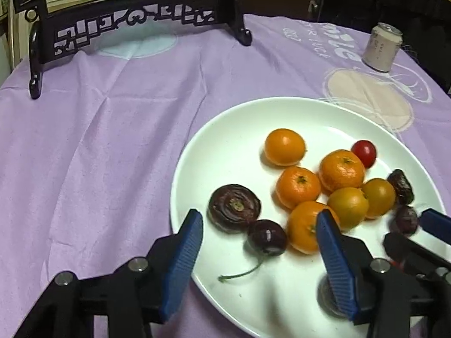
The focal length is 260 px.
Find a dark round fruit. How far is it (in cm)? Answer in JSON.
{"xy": [266, 235], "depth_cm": 17.7}
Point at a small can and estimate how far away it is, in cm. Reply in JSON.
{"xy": [385, 39], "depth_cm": 43.4}
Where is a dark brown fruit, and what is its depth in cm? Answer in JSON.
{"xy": [397, 179], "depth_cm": 22.7}
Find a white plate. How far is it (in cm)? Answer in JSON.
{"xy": [273, 303], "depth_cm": 16.5}
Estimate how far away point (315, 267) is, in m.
0.191
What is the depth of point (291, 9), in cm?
105.0
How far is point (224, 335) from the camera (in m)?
0.149
